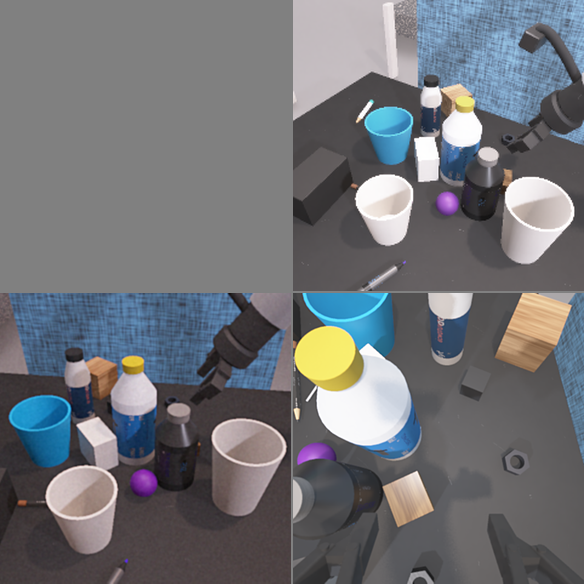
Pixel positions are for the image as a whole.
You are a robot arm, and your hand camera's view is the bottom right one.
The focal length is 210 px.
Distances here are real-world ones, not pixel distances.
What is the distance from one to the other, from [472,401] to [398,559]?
211mm

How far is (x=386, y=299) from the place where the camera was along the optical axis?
8.35 inches

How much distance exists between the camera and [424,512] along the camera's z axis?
0.729 feet

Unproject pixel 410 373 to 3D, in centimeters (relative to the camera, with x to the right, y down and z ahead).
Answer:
(-3.8, -8.8, 28.6)

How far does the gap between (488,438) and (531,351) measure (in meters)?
0.115

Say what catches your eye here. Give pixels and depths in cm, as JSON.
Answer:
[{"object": "block", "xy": [408, 498], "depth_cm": 22.5}, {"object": "ball", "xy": [317, 452], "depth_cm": 22.5}, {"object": "bottle", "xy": [360, 395], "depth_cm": 12.2}, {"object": "nut", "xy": [422, 573], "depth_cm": 22.0}]

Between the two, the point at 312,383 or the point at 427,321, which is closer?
the point at 312,383

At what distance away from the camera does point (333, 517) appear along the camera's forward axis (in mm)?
152

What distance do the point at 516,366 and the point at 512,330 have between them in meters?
0.060

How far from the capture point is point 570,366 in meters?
0.649

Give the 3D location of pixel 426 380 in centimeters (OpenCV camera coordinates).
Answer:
(-1.6, -7.8, 28.4)

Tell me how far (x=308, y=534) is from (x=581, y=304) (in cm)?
77.7

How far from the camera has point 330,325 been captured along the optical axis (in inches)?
8.42

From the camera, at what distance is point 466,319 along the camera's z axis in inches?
8.78

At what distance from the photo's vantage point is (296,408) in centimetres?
26.7

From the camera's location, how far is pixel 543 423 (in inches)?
10.60
